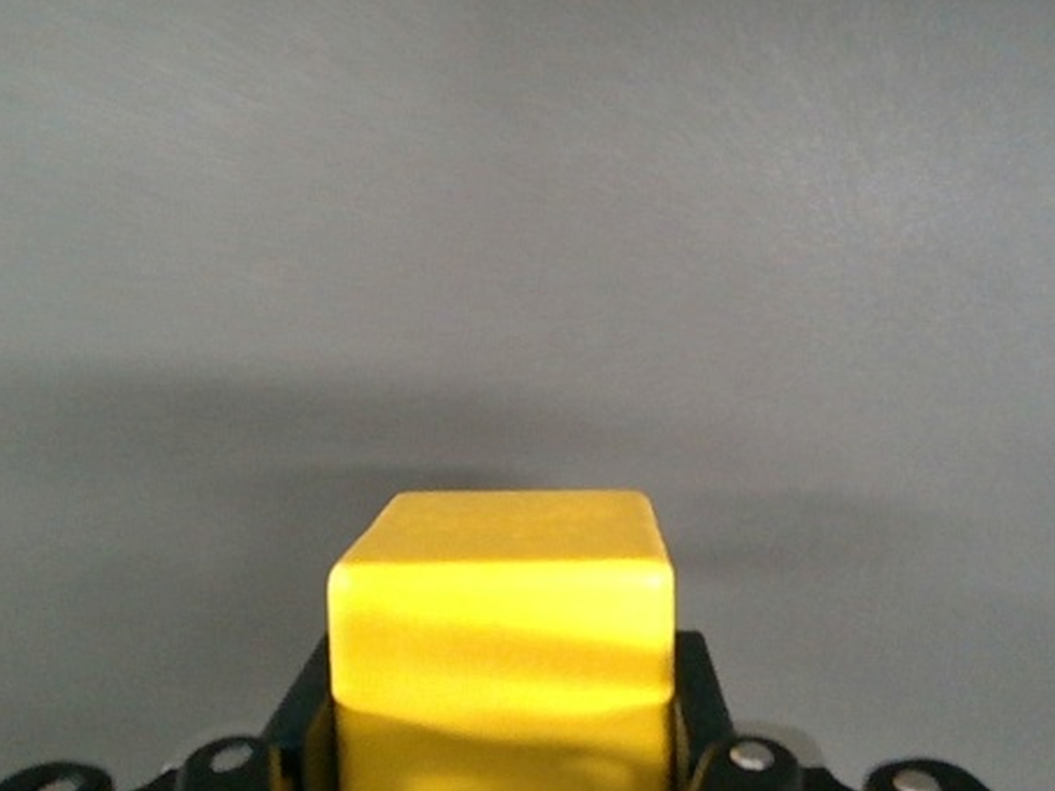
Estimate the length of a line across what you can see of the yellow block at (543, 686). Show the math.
True span ≈ 4.9 cm
Edge pixels: (332, 686), (671, 686)
Span in pixels = 671 − 332 = 339 px
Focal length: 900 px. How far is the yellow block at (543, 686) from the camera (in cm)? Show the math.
Depth = focal length × true span / span in pixels = 900 × 4.9 / 339 = 13.0 cm
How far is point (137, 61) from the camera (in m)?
0.252
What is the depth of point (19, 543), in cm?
27.4
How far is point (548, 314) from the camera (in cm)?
26.2
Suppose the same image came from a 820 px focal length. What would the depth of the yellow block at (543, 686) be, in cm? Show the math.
Depth = focal length × true span / span in pixels = 820 × 4.9 / 339 = 11.9 cm
